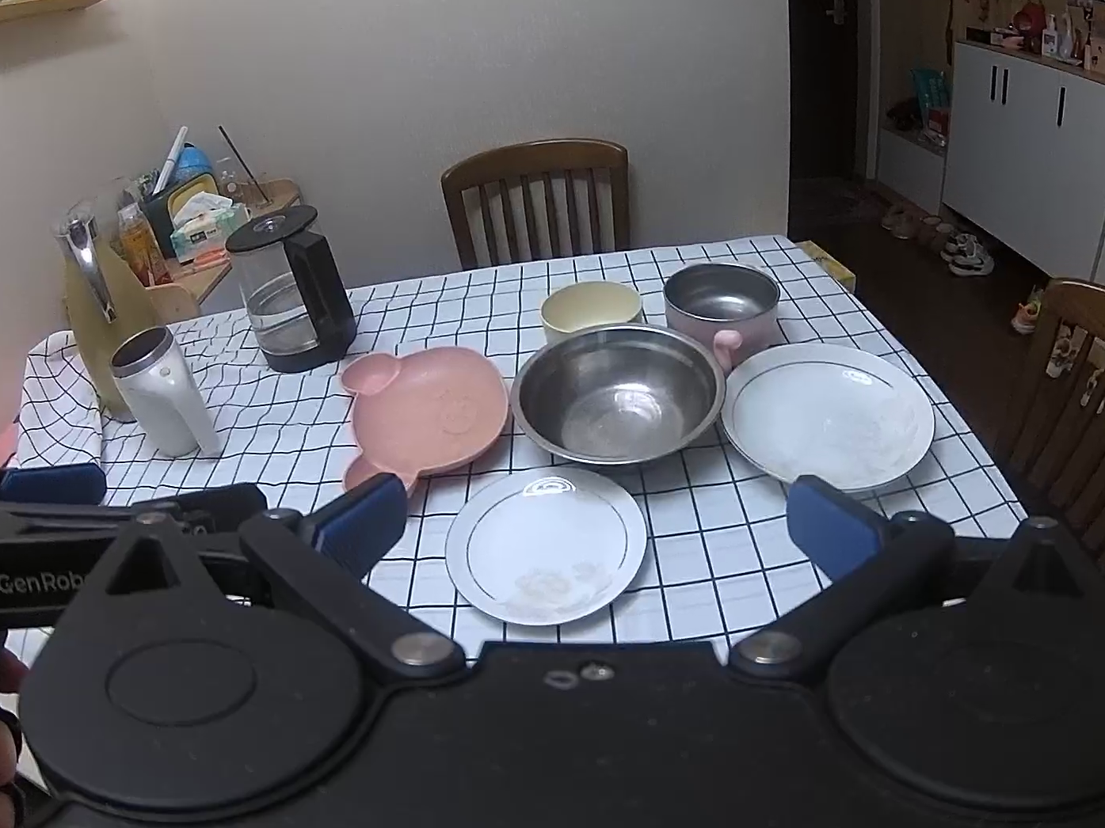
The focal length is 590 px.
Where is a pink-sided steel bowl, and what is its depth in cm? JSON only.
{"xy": [721, 298], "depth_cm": 66.2}
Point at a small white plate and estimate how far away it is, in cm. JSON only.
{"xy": [546, 545], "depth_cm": 44.1}
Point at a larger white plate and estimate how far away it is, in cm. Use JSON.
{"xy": [830, 414], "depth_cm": 52.5}
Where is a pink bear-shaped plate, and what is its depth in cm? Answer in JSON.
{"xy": [426, 412], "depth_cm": 59.4}
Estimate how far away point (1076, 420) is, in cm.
70.3
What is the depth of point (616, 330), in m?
0.593
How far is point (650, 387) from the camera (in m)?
0.585
